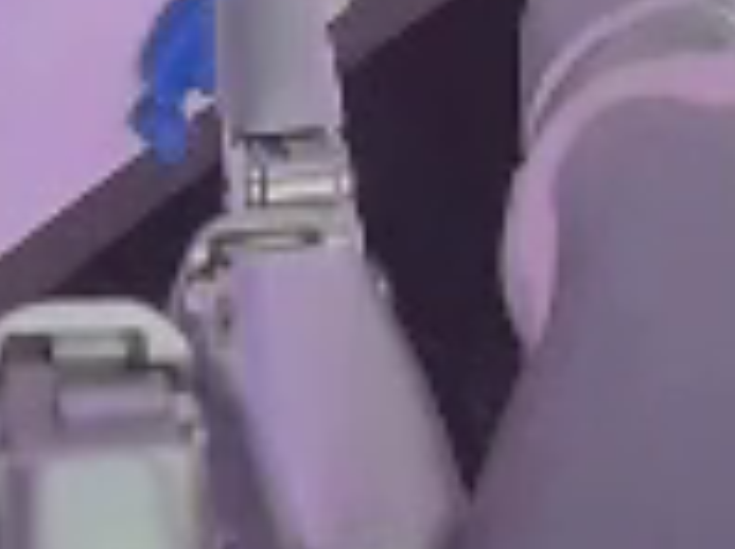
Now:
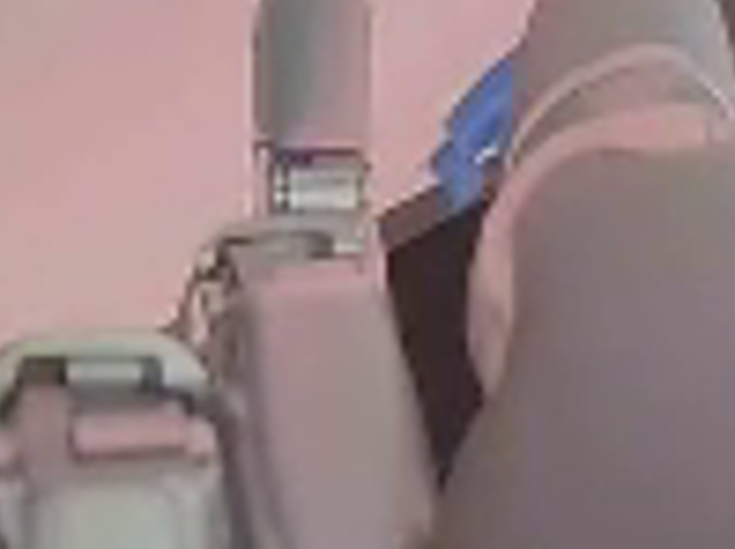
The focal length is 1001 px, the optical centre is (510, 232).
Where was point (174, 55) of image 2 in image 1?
out of view
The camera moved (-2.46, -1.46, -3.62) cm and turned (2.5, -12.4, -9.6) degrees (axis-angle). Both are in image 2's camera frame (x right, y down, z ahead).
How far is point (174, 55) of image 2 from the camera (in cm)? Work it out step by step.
Same point in image 1: out of view, so can't triangulate
Depth ≈ 22.0 cm
